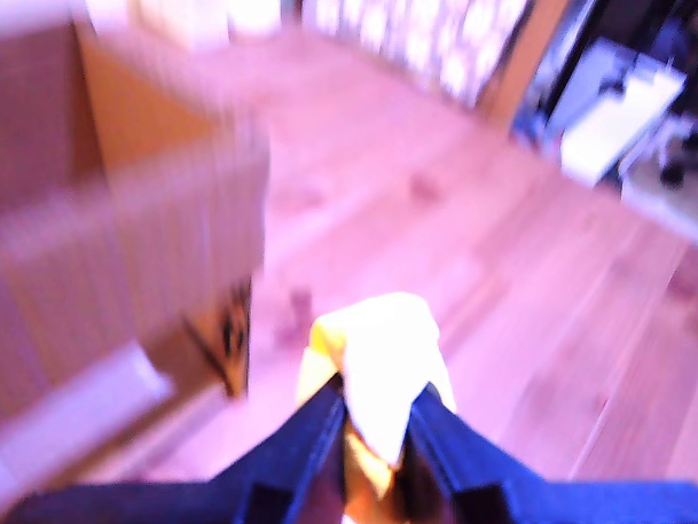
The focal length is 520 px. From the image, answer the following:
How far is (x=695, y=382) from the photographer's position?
0.407 meters

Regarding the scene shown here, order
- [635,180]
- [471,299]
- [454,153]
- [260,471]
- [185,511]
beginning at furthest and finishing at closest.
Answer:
1. [635,180]
2. [454,153]
3. [471,299]
4. [260,471]
5. [185,511]

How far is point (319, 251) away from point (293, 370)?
0.125m

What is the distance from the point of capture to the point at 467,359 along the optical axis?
0.385 metres

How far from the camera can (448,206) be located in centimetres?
52.6

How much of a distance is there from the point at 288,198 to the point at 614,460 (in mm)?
338

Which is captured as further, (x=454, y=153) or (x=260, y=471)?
(x=454, y=153)

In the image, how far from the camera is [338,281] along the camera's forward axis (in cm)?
42.3

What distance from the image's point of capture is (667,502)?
0.174ft

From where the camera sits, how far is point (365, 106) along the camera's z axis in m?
0.663

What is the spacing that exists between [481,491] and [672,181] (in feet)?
7.443

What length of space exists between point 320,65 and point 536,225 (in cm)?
38.9

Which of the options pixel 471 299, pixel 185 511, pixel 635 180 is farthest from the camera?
pixel 635 180

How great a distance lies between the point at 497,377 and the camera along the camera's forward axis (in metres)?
0.377

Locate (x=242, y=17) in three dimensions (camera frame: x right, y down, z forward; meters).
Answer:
(-0.144, -0.329, 0.706)

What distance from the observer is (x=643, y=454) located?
34.9 centimetres

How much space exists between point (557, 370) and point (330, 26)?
589 millimetres

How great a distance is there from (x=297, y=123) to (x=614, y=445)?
0.451 m

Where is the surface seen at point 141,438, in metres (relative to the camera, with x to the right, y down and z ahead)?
(-0.122, 0.104, 0.304)

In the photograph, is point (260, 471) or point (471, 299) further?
point (471, 299)

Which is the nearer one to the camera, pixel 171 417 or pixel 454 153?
pixel 171 417

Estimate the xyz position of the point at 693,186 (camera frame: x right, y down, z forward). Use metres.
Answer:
(1.300, -0.285, 1.958)

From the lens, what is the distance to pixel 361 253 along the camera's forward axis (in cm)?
45.2
